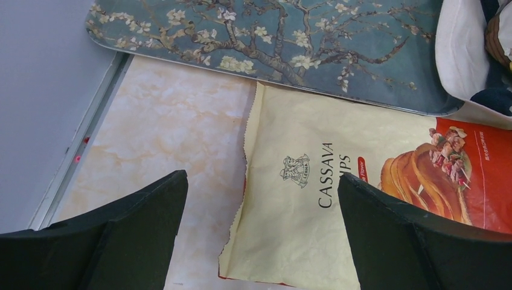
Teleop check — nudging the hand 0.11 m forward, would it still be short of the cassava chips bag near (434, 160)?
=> No.
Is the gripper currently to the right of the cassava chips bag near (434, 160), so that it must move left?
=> No.
